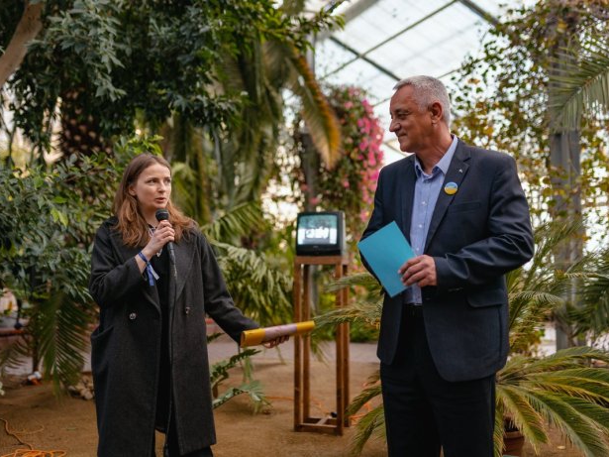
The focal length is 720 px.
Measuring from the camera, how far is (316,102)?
1029 cm

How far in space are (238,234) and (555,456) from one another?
400cm

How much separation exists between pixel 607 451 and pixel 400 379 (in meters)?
1.78

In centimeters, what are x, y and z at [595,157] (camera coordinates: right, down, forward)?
(258, -63, 639)

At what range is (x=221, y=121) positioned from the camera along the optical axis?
5.74m

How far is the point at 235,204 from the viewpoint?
448 inches

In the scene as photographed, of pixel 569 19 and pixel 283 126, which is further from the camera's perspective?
pixel 283 126

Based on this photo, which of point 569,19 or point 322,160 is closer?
point 569,19

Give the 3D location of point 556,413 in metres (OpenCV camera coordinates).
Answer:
(1.39, 1.02, 3.99)

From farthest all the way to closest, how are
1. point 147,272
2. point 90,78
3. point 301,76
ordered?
1. point 301,76
2. point 90,78
3. point 147,272

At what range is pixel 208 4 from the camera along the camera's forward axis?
5.52 meters

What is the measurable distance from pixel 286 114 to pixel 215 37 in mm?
7069

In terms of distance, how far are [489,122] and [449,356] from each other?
509 cm

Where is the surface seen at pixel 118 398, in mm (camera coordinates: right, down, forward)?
(-763, 694, 2925)

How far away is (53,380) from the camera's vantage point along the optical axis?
595cm

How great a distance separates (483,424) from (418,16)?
33.3 ft

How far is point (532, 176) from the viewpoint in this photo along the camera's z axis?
676cm

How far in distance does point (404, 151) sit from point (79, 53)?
9.97ft

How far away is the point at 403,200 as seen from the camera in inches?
103

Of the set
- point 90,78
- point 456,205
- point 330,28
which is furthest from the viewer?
point 330,28

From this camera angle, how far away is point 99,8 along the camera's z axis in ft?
15.6

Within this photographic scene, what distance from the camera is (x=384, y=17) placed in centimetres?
1190
